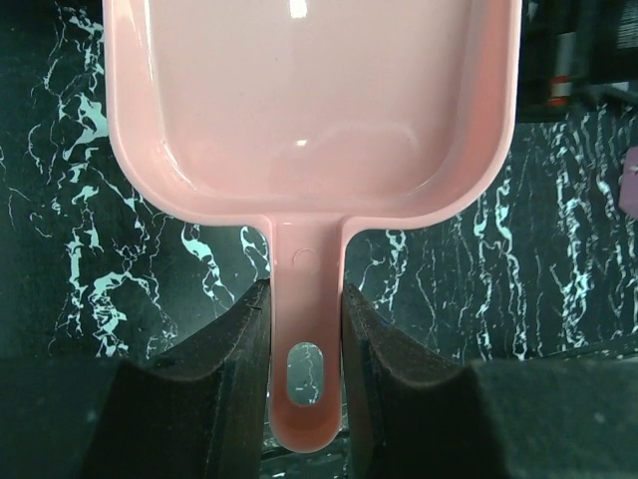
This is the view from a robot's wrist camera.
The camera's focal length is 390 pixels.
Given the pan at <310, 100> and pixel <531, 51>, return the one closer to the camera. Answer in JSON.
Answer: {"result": "pan at <310, 100>"}
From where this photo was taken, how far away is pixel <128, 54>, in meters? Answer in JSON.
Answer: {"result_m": 0.142}
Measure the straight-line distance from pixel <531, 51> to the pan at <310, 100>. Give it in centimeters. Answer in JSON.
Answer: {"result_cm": 22.6}
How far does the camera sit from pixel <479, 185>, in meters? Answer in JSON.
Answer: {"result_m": 0.132}
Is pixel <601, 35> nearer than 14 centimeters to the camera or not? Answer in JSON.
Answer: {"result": false}
